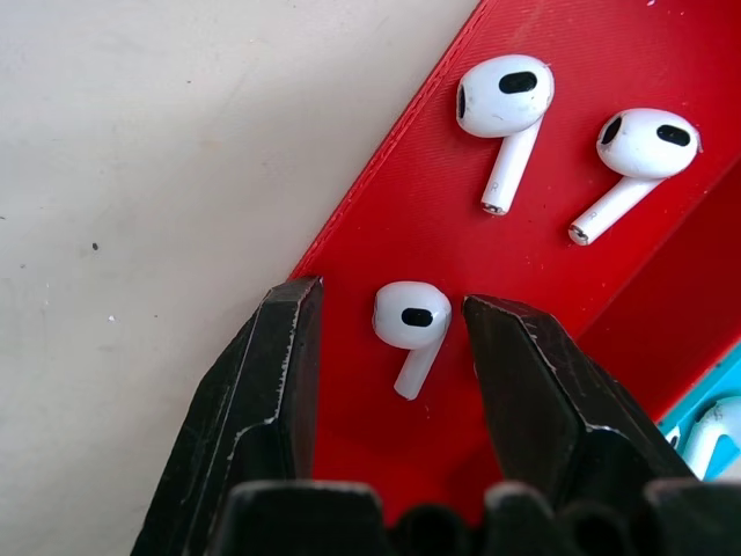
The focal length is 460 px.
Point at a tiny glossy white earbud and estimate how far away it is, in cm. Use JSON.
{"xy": [412, 312], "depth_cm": 9.5}
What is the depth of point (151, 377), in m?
0.105
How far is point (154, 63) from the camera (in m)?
0.087
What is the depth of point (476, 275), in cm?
10.4
